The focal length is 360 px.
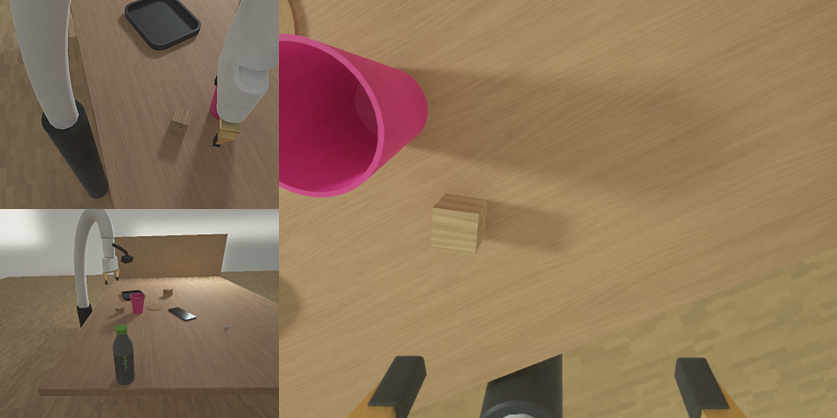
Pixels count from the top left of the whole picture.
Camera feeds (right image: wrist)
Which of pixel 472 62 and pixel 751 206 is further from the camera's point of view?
pixel 751 206

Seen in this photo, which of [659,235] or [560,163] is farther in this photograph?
[659,235]

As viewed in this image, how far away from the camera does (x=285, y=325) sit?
14.00 inches

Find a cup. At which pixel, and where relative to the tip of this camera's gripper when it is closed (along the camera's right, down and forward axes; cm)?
[340,117], offset (-15.5, -11.8, 14.5)

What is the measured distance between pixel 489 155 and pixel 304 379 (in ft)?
1.035

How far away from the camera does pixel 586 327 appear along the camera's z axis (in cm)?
35.5

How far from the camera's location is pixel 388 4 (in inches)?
10.22

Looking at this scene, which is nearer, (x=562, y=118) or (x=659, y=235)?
(x=562, y=118)

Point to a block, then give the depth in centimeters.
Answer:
[457, 224], 28.0 centimeters

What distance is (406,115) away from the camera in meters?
0.228

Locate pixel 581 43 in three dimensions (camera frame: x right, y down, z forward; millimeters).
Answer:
(18, -122, 268)

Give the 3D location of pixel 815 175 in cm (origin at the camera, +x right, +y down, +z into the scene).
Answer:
(21.3, -2.9, 30.2)

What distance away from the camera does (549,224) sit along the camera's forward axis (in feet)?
1.042

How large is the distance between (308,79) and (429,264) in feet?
0.565

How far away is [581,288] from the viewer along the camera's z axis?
0.340 meters

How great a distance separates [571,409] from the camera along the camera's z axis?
3.979 feet

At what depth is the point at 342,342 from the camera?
362mm

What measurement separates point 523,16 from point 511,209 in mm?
150

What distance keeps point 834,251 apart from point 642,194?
0.995 meters
